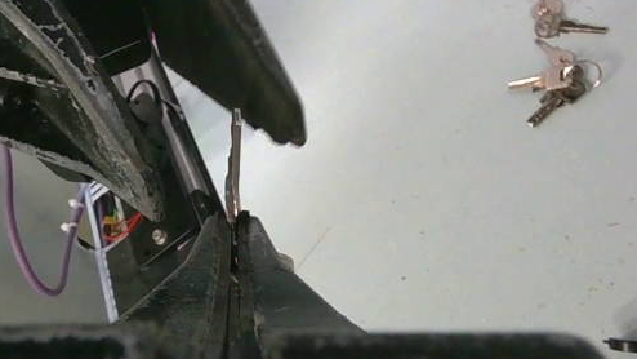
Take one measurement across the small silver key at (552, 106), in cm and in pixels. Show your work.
True size ≈ 4.8 cm
Endpoints: (533, 127), (585, 72)
Apparent size = sqrt((585 - 533)^2 + (127 - 72)^2) = 76 px
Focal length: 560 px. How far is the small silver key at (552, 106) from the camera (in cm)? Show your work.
Distance = focal length * true size / apparent size = 560 * 4.8 / 76 = 35.4 cm
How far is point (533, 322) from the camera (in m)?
0.320
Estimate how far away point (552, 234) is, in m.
0.333
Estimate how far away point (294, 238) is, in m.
0.435
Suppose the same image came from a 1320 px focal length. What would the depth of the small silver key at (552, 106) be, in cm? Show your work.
Distance = focal length * true size / apparent size = 1320 * 4.8 / 76 = 83.4 cm
